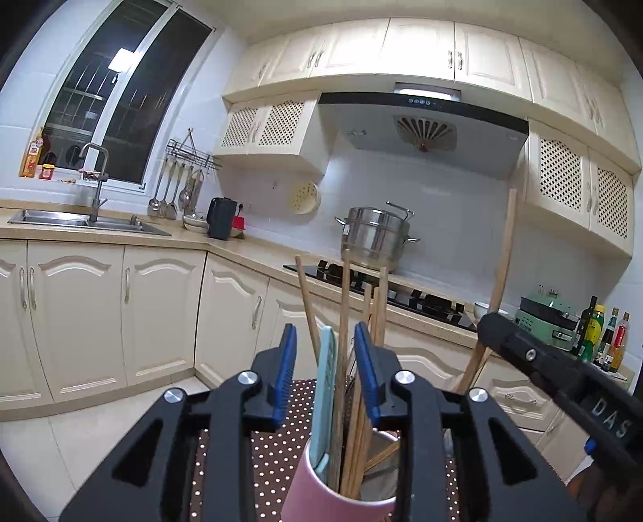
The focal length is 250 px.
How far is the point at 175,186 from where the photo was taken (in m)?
1.29

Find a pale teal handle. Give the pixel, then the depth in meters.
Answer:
(326, 377), 0.136 meters

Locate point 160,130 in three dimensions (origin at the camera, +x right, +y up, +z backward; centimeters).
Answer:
(-99.0, 84.7, -108.9)

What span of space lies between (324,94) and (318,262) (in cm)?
80.4

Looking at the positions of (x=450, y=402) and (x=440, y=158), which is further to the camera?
(x=440, y=158)

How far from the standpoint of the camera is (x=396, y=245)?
96.5 cm

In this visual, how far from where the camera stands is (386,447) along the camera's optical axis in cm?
14.3

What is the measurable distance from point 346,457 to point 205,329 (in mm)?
1115

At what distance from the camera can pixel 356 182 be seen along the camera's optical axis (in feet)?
4.42

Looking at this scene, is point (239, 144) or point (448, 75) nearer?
point (448, 75)

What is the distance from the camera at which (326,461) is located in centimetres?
12.7

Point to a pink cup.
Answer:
[322,493]

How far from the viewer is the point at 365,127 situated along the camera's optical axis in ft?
3.54

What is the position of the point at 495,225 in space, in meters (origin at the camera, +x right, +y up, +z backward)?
(0.870, 0.225, -1.016)

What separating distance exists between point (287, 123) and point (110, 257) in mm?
1095

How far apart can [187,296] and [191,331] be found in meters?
0.20

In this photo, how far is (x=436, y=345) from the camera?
0.65 m

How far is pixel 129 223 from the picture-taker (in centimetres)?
92.3

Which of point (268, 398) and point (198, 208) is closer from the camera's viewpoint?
point (268, 398)

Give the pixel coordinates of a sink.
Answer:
(79, 221)
